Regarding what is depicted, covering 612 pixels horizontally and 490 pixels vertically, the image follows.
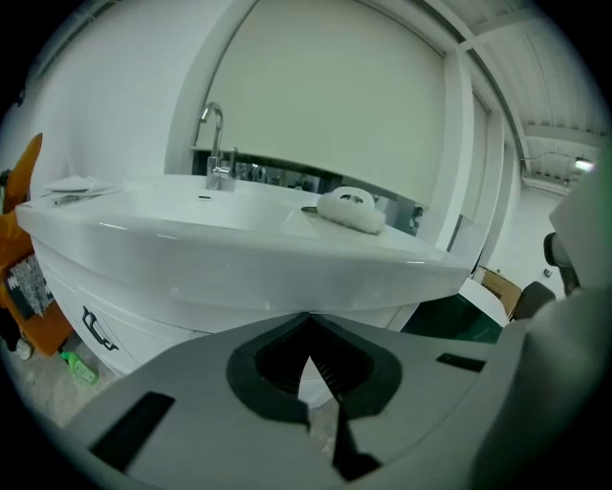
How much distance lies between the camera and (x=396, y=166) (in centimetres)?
82.2

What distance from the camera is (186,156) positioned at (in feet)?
1.473

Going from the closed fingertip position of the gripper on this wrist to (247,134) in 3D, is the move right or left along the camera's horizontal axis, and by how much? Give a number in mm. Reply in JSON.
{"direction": "left", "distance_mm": 317}

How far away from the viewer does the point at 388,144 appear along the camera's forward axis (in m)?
0.754

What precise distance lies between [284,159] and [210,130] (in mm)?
400

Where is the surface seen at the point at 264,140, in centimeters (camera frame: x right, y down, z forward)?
(-22.2, -53.9, 63.7)

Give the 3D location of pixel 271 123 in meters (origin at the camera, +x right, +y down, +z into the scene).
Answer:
(-0.187, -0.623, 0.609)

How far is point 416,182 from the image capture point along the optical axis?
89.9 cm

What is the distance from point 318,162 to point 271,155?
26.1cm

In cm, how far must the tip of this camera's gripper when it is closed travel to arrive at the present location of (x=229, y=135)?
88.1

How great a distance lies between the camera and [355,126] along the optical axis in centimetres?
68.4

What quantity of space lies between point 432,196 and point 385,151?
2.100 feet

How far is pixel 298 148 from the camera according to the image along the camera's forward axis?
0.688 meters

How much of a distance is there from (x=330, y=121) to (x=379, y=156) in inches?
14.67

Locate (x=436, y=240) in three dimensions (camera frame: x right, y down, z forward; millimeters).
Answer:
(1084, -29, 974)

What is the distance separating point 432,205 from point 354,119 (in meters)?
0.972

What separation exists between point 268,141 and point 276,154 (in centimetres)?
8.5

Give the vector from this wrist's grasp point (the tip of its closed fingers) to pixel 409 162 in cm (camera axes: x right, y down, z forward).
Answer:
(72.8, -64.3, 71.7)

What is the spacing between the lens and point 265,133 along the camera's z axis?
624 mm

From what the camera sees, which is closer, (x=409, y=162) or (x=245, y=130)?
(x=245, y=130)

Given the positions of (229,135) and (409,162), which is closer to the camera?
(229,135)

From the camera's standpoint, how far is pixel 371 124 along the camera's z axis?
2.262 ft

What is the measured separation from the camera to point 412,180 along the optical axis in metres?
0.887
